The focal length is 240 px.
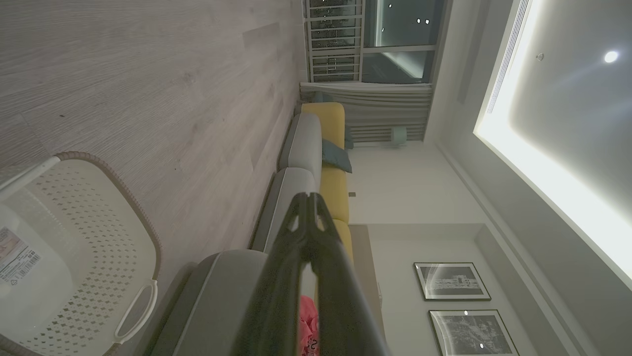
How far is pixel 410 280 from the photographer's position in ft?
8.494

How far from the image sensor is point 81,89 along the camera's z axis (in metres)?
0.474

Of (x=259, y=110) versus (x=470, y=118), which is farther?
(x=470, y=118)

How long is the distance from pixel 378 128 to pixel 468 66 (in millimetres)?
1678

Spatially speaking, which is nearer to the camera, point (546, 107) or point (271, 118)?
point (271, 118)

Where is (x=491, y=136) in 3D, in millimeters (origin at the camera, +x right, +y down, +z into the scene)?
(2547, -477, 3357)

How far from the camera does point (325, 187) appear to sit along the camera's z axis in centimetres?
274.4

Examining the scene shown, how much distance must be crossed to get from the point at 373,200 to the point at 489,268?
1.518m

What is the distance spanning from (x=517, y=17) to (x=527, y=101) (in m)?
0.995

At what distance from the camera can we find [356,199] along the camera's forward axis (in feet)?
10.326

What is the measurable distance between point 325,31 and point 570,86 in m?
3.182

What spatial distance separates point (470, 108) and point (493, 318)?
2.930 meters

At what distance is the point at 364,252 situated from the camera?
2.603 metres

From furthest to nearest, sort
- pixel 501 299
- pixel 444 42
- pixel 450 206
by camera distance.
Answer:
pixel 444 42
pixel 450 206
pixel 501 299

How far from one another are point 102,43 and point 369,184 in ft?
10.529

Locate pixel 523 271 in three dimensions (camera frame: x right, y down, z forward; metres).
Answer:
(2.143, 1.036, 2.331)

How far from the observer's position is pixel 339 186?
2.778 metres

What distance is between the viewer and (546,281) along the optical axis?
2.226 meters

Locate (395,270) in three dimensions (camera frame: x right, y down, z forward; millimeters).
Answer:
(927, 1143, 2682)

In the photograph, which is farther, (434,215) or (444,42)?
(444,42)

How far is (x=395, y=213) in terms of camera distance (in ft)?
9.667

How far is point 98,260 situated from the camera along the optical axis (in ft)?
1.535

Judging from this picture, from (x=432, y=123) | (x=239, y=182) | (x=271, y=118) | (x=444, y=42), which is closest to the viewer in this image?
(x=239, y=182)
